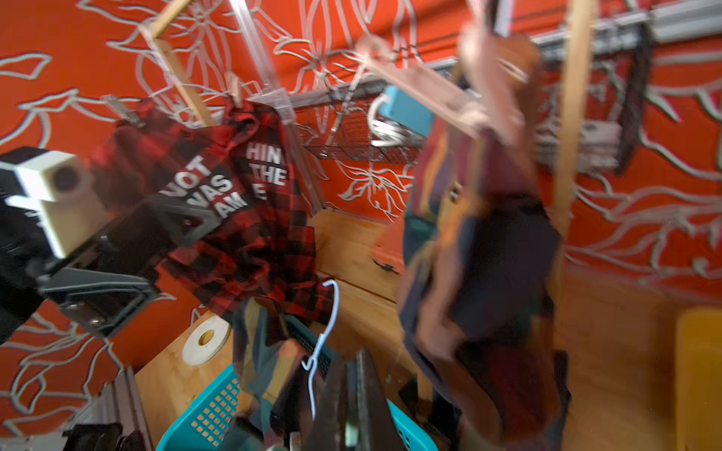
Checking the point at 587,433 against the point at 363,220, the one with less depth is the point at 587,433.
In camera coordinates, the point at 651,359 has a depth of 0.369 m.
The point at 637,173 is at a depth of 0.394 m.
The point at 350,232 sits 0.838 m from the camera.
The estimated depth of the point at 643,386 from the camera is 0.350 m.
